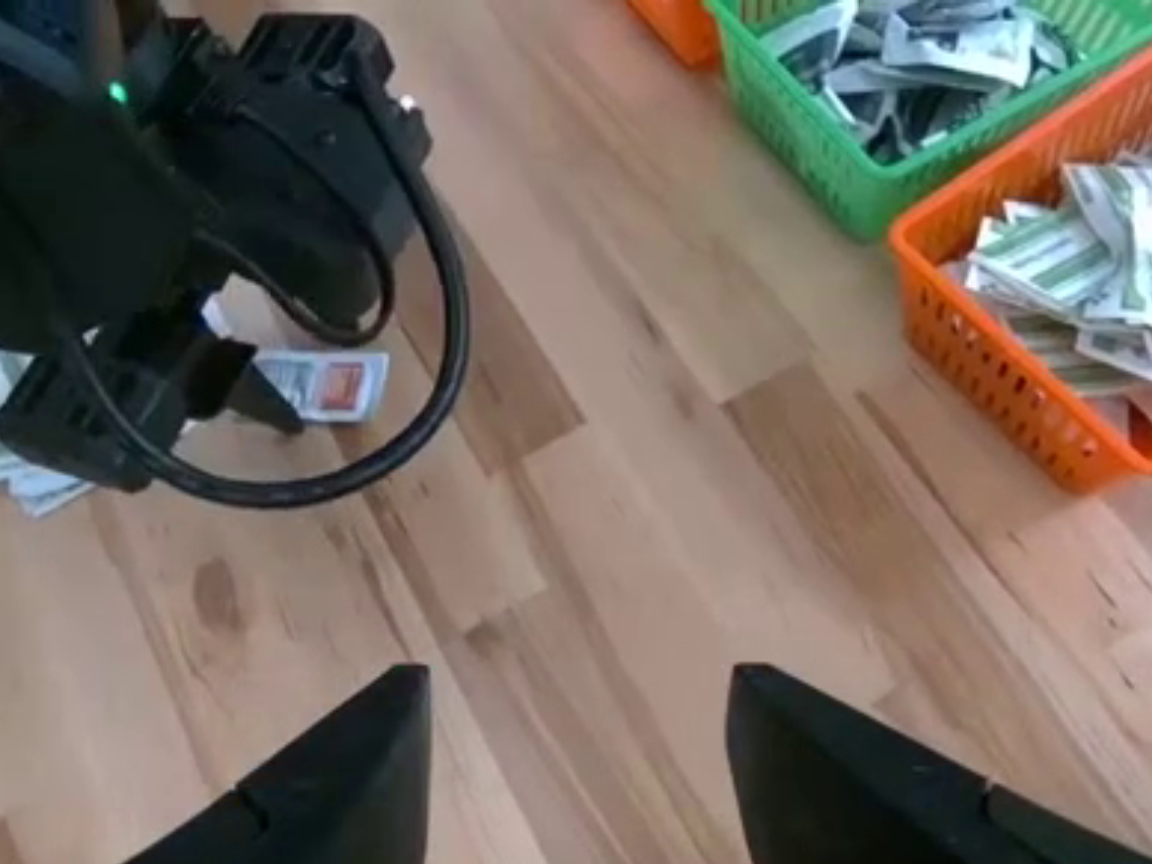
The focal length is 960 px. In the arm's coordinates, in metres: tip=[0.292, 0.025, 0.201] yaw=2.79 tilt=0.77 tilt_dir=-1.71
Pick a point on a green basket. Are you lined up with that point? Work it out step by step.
Green basket: pixel (871, 191)
Spot straight below the gripper: (669, 847)
Error right in the picture: about 0.084 m
Error up in the picture: about 0.211 m
Picture right, in the arm's axes = (cos(yaw), sin(yaw)) = (cos(2.79), sin(2.79)) = (-0.939, 0.344)
Picture up, in the arm's axes = (-sin(yaw), cos(yaw)) = (-0.344, -0.939)
Move = error right * picture right + error up * picture up = 0.084 * (-0.939, 0.344) + 0.211 * (-0.344, -0.939) = (-0.151, -0.169) m
Target = tip + move = (0.292, 0.025) + (-0.151, -0.169) = (0.141, -0.144) m
Distance to move = sqrt((-0.151)^2 + (-0.169)^2) = 0.227 m
Lined up (within 0.02 m)? 0.227 >= 0.02, so no
